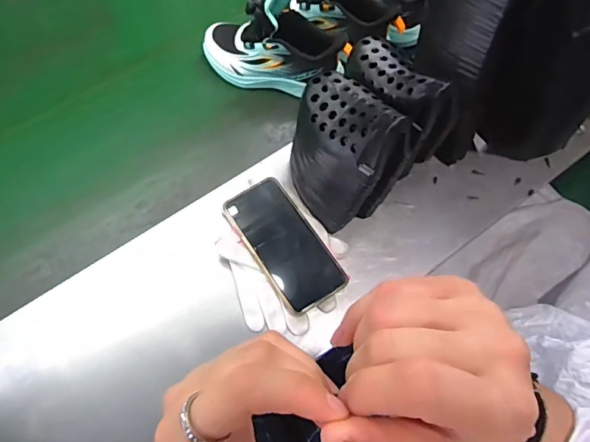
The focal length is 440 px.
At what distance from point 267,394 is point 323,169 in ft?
1.08

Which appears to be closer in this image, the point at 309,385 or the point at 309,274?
the point at 309,385

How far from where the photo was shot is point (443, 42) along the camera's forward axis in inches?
19.44

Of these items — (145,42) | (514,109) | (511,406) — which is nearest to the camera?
(511,406)

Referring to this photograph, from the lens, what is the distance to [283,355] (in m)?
0.18

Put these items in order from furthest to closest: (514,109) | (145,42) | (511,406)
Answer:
(145,42), (514,109), (511,406)

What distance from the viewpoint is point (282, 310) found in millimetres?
488

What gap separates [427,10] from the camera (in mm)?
520

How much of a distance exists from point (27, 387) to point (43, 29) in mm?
494

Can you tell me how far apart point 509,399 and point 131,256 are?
1.466 feet

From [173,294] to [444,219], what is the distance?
34.1 cm

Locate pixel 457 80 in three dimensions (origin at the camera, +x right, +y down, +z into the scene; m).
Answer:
(0.182, -0.158, 0.503)

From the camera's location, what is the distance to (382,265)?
52.3cm

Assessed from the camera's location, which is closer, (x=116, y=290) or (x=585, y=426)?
(x=585, y=426)

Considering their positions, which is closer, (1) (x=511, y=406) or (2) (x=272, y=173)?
(1) (x=511, y=406)

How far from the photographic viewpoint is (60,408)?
0.45 meters

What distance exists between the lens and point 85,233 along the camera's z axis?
0.52 m

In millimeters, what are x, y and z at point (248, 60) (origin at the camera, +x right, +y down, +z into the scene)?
(-64, -218, 595)

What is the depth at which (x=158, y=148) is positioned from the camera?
0.58 meters

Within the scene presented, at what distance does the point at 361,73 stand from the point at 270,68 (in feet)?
0.55

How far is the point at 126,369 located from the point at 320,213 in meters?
0.28

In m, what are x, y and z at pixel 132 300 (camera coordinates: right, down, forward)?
(-0.186, 0.091, 0.495)

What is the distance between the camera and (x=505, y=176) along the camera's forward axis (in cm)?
58.7
